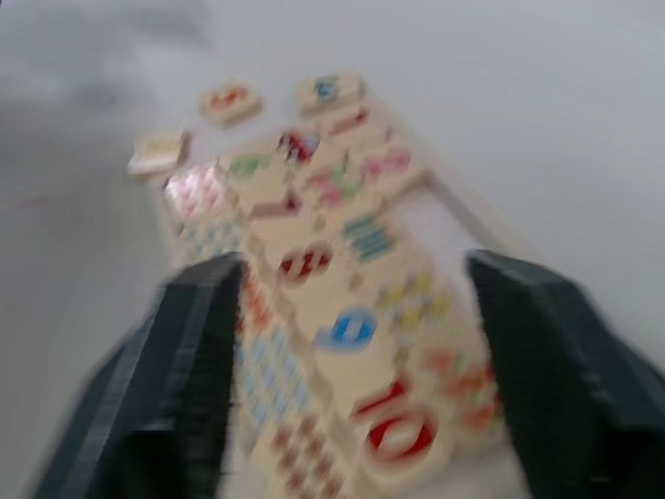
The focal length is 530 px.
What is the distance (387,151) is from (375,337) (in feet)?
0.327

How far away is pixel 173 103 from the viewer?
31.1 centimetres

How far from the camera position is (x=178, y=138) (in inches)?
11.04

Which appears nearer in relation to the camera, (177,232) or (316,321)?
(316,321)

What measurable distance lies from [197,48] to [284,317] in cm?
24.5

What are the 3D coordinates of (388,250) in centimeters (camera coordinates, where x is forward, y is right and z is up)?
(20.6, 2.1, -0.1)

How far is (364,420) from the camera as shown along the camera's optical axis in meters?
0.161

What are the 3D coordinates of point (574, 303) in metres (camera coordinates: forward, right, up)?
(0.078, 0.035, -0.008)

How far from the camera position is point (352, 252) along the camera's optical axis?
20.8 centimetres

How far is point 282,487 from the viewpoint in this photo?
0.499 ft

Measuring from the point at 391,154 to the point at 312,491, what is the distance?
0.490 ft

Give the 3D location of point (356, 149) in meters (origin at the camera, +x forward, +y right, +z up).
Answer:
(0.249, 0.011, 0.048)

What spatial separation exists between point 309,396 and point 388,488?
0.121 ft

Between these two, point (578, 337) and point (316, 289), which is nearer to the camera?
point (578, 337)

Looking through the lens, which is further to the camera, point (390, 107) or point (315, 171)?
point (390, 107)

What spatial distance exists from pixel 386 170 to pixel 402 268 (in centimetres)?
5.6

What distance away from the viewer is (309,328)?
18.6 cm

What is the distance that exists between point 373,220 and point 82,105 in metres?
0.227

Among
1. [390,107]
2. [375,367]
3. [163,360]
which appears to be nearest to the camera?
[163,360]

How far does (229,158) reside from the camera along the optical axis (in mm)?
260

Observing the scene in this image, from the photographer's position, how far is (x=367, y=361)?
0.573 feet

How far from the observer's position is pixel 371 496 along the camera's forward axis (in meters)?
0.147

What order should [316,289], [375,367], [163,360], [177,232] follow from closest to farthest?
[163,360], [375,367], [316,289], [177,232]
